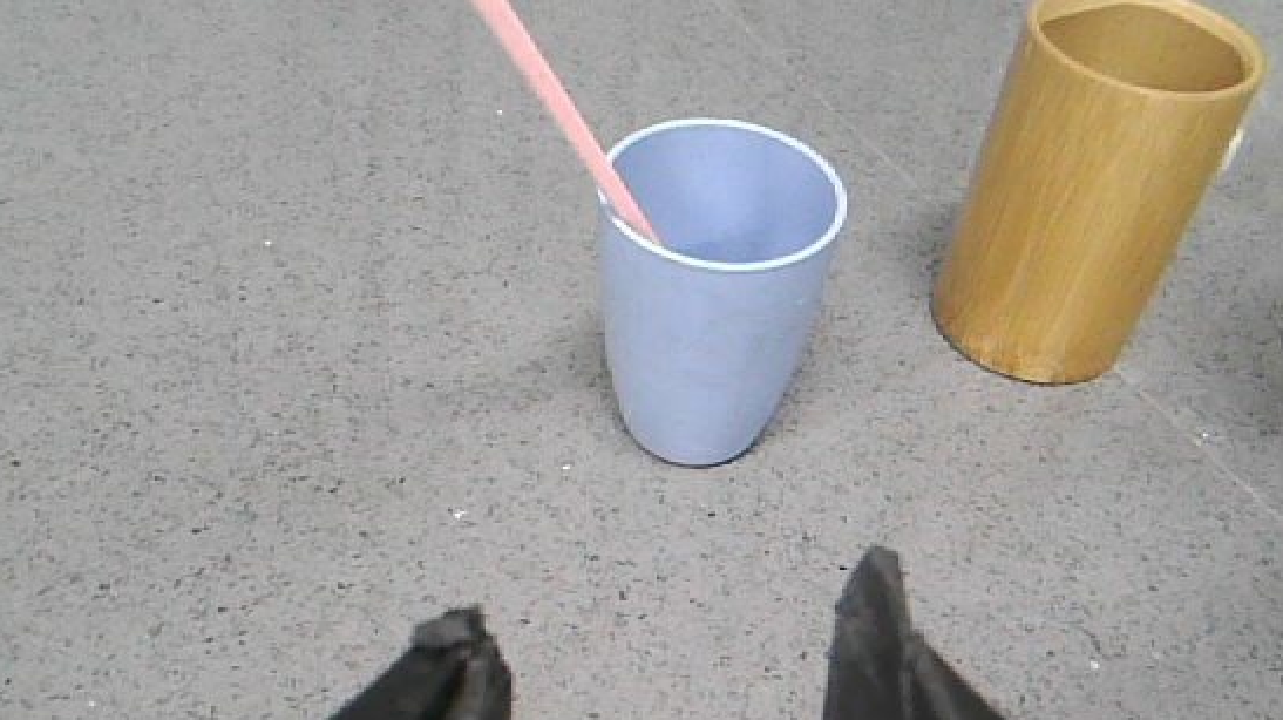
I'm curious how long the blue cup is. (Unit: mm) Number only.

119

How far is it from the salmon-pink chopstick located at column 573, row 123 over to the yellow-brown bamboo cylinder located at column 1150, row 62 in mm? Number only.

249

How wide does the hand have to open to take the blue cup in mm? Number only.

70

Which is closer: the blue cup, the yellow-brown bamboo cylinder?

blue cup

